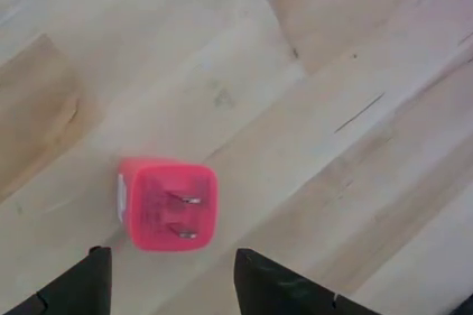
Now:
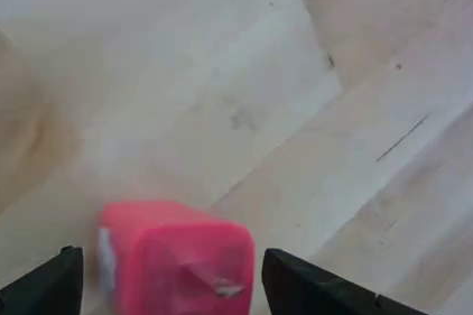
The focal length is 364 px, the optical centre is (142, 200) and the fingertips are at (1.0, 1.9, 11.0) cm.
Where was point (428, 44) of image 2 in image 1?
[382, 37]
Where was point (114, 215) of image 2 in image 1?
[126, 164]
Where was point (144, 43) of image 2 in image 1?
[148, 43]
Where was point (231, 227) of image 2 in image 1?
[200, 168]
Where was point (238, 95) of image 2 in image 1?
[219, 80]
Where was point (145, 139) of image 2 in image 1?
[149, 112]
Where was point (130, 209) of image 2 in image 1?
[137, 160]
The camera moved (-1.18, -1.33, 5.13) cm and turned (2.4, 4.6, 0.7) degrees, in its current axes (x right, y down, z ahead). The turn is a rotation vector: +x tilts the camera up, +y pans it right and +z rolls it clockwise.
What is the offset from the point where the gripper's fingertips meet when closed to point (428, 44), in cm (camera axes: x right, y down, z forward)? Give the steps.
Match in image 1: (382, 37)
Lens distortion: small
Without the rotation = (382, 37) rotated by (-2.4, -4.6, -0.7) degrees = (337, 60)
Shift in x = 337 − 428 = -91 px
Pixels from centre = 337 − 142 = 195 px
Depth = (focal length × move right − pixels from centre × move ahead) / shift = (364 × (-1.18) − 195 × 5.13) / (-91) = (-429.52 − 1000.35) / (-91) = -1429.87 / (-91) = 15.7 cm
Right of the camera ≈ 12.5 cm
Down from the camera ≈ -6.8 cm
From the fingertips = (right, down, depth) − fingertips = (12.5, -6.8, 15.7) − (1.0, 1.9, 11.0) = (11.5, -8.7, 4.7) cm
Between the fingers? no
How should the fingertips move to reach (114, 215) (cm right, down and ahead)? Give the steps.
Match in image 1: (126, 164)
Lens distortion: small
Without the rotation = (126, 164) rotated by (-2.4, -4.6, -0.7) degrees = (96, 180)
Shift in y = 180 − 215 = -35 px
Pixels from centre = 180 − 200 = -20 px
Depth = (focal length × move down − pixels from centre × move ahead) / shift = (364 × (-1.33) − (-20) × 5.13) / (-35) = (-484.12 − (-102.6)) / (-35) = -381.52 / (-35) = 10.9 cm
Right of the camera = (x − centre x) × depth / focal length = (114 − 142) × 10.9 / 364 = -0.8 cm
Down from the camera = (y − centre y) × depth / focal length = (215 − 200) × 10.9 / 364 = 0.4 cm
From the fingertips = (right, down, depth) − fingertips = (-0.8, 0.4, 10.9) − (1.0, 1.9, 11.0) = (-1.8, -1.5, -0.1) cm
Between the fingers? maybe
